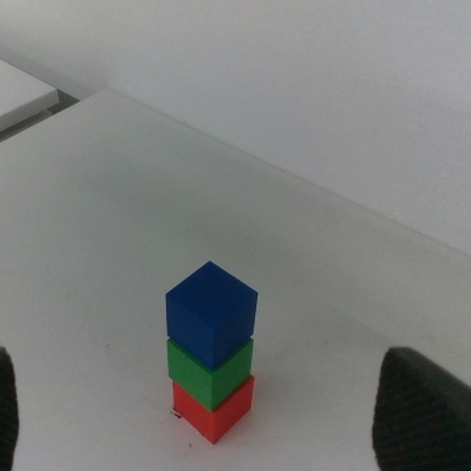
The width of the blue cube near column 209, row 302 is 2.6in.
The z-distance from the camera to the blue cube near column 209, row 302 is 16.6in.
The green cube near column 209, row 385 appears at a camera distance of 17.6in.
